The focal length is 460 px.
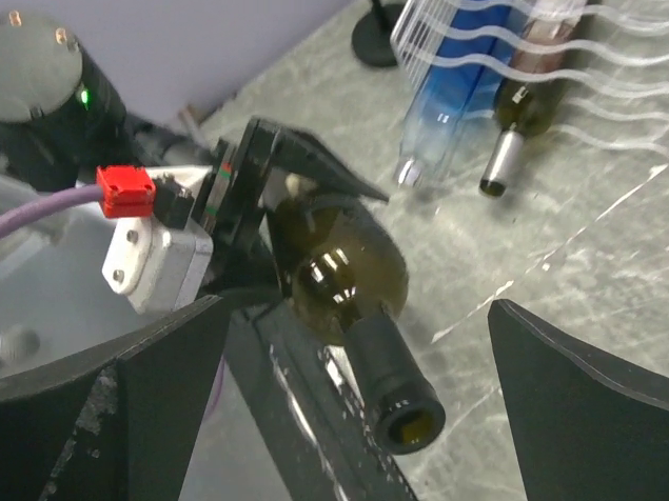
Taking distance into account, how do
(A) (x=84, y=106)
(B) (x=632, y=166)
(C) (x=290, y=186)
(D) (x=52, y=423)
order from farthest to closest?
(B) (x=632, y=166) > (C) (x=290, y=186) > (A) (x=84, y=106) > (D) (x=52, y=423)

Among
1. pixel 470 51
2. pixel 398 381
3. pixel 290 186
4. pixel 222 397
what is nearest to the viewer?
pixel 398 381

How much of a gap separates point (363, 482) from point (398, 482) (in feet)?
0.12

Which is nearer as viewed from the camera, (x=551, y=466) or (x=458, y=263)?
(x=551, y=466)

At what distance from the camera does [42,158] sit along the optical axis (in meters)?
0.26

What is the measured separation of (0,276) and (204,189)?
75.5 cm

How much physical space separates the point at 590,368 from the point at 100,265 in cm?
77.4

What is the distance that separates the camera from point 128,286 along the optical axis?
20.9 cm

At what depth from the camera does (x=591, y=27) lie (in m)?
0.55

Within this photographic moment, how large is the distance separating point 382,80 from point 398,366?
55.3 centimetres

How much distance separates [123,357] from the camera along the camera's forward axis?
0.311ft

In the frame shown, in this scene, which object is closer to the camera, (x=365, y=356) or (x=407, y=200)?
(x=365, y=356)

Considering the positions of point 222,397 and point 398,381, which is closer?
point 398,381

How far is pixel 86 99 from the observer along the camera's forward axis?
0.23 meters

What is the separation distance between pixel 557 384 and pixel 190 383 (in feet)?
0.30

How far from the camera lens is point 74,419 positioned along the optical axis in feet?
0.26

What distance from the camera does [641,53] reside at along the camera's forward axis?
1.700 feet

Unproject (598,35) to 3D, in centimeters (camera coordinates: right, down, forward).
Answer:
(33.5, -27.3, 54.7)

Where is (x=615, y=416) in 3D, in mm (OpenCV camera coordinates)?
(44, 26, 67)

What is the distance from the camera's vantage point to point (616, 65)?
1.720 feet

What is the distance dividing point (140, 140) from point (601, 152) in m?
0.48

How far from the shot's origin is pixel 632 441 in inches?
2.47

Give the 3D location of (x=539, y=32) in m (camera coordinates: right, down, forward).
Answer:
(0.231, -0.246, 0.491)
